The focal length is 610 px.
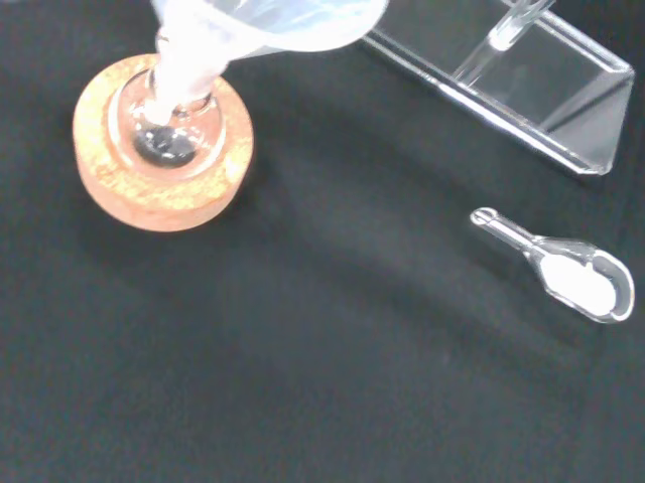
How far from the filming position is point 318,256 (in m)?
0.32

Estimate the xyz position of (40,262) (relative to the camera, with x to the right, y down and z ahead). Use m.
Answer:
(-0.126, 0.009, 0.274)

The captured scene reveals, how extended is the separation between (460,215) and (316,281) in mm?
98

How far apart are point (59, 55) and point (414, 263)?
20.9cm

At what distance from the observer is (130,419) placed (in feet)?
0.88

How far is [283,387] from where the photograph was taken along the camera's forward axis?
29.2 cm

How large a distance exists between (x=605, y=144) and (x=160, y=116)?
290 mm

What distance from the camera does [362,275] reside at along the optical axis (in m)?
0.32

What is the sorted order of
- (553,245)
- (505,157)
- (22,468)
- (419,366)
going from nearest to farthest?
(22,468) < (419,366) < (553,245) < (505,157)

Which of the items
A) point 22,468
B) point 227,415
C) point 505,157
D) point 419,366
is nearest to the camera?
point 22,468

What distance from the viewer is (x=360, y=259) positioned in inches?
12.81

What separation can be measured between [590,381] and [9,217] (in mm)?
311

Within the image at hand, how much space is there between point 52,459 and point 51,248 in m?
0.09

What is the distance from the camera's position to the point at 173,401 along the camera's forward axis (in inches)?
10.82

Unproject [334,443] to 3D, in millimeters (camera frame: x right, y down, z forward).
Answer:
(4, 95, 292)

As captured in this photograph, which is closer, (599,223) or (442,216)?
(442,216)

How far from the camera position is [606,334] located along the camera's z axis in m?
0.36

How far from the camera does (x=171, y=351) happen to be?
0.921 ft

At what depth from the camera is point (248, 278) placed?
30.3 cm

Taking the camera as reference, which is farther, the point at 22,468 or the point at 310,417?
the point at 310,417

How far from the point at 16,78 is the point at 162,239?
10.3cm

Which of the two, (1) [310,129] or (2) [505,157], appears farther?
(2) [505,157]

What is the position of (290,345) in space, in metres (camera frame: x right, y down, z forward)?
(-0.017, 0.050, 0.299)
